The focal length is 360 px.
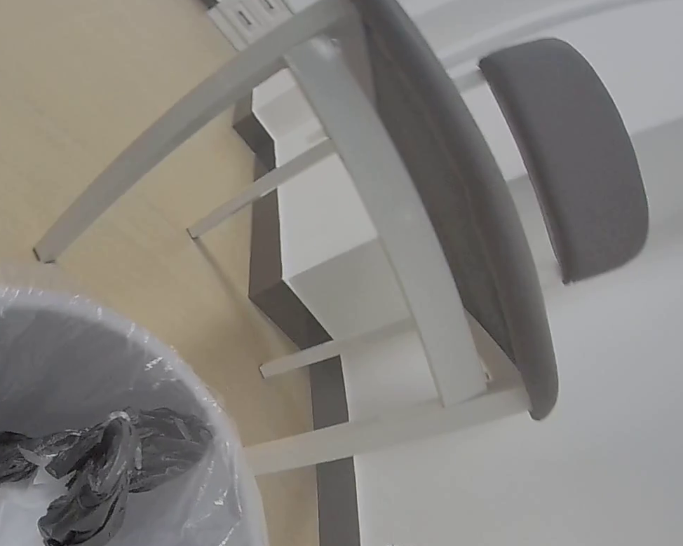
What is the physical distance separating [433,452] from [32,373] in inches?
29.83

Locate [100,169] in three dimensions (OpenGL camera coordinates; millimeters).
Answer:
(-384, 199, -532)

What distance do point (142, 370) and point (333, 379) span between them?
809 mm

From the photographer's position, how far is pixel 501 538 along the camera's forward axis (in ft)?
1.820

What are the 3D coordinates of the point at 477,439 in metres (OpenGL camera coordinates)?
(0.292, -0.314, -0.701)

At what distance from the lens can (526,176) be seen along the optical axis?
709 mm

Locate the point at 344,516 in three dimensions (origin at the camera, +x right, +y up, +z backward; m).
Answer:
(0.037, -0.507, -0.678)

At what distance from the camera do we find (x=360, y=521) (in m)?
0.666

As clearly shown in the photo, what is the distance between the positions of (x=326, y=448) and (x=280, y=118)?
1283 millimetres

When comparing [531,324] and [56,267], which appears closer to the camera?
[531,324]

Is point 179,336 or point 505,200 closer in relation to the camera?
point 505,200

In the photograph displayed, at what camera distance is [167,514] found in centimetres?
15.5

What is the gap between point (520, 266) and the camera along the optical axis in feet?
0.847

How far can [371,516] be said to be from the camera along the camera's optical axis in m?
0.667

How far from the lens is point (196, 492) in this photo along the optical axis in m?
0.161

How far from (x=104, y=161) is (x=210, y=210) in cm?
30.5

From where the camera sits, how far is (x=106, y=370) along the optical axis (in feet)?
0.499

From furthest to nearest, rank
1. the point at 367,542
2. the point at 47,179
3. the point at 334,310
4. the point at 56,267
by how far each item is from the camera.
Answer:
the point at 334,310, the point at 367,542, the point at 47,179, the point at 56,267

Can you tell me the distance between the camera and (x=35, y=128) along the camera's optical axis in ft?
1.407

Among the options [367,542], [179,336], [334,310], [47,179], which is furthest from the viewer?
[334,310]

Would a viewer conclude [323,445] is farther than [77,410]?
Yes

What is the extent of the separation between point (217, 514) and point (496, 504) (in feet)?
2.114

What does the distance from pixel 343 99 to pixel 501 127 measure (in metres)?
0.697
